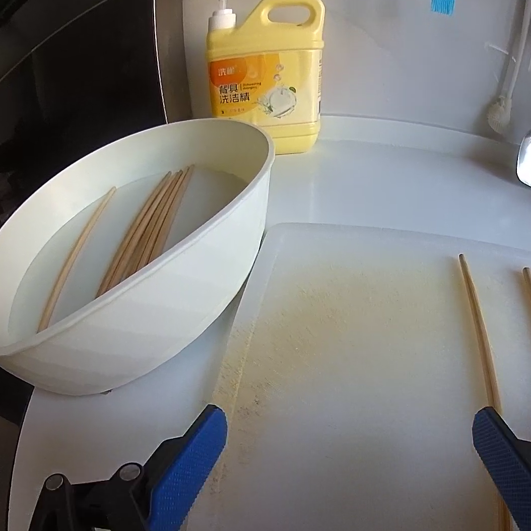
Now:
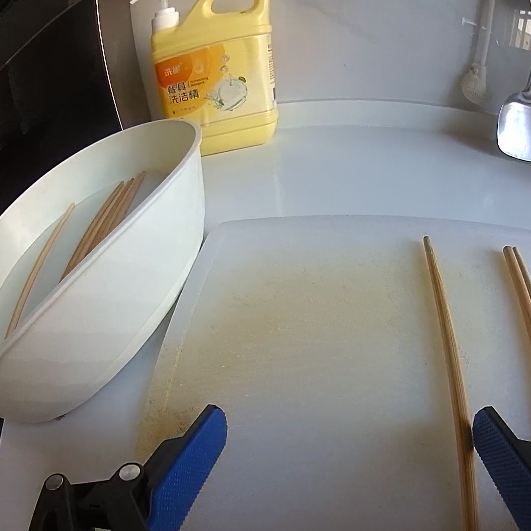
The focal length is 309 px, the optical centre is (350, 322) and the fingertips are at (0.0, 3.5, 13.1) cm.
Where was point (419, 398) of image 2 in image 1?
[457, 393]
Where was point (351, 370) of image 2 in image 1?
[407, 362]
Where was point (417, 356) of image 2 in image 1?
[459, 356]
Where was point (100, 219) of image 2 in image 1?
[151, 206]
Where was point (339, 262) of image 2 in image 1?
[391, 270]
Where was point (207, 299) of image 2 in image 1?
[275, 289]
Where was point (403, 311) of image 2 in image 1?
[444, 316]
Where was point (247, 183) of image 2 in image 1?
[295, 189]
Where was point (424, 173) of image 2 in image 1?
[454, 197]
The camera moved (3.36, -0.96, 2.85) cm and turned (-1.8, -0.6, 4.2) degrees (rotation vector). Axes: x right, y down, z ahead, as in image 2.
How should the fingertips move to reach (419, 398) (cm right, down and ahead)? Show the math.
Match in image 1: (457, 393)
Lens distortion: too large to triangulate
Depth by eye ≈ 13.0 cm
Right of the camera ≈ 3.0 cm
Down from the camera ≈ 3.4 cm
From the fingertips = (right, down, depth) - fingertips = (3.0, 3.4, 13.0) - (0.0, 3.5, 13.1) = (3.0, -0.1, -0.1) cm
Would closing now pinch that exact spot? maybe
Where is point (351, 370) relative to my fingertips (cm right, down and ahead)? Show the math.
Match in image 1: (407, 362)
Lens distortion: small
Corrected for the turn = (407, 362) rotated by (1.8, 0.6, -4.2) degrees = (413, 348)
Shift in x = 413 - 351 = 62 px
Pixels from centre = 413 - 350 = 63 px
Depth = (focal length × move right - pixels from centre × move ahead) / shift = (309 × 3.36 - 63 × 2.85) / 62 = (1038.24 - 179.55) / 62 = 858.69 / 62 = 13.8 cm
Right of the camera = (x - centre x) × depth / focal length = (351 - 350) × 13.8 / 309 = 0.0 cm
Down from the camera = (y - centre y) × depth / focal length = (370 - 322) × 13.8 / 309 = 2.1 cm
From the fingertips = (right, down, depth) - fingertips = (0.0, 2.1, 13.8) - (0.0, 3.5, 13.1) = (0.0, -1.4, 0.7) cm
Would closing now pinch that exact spot? maybe
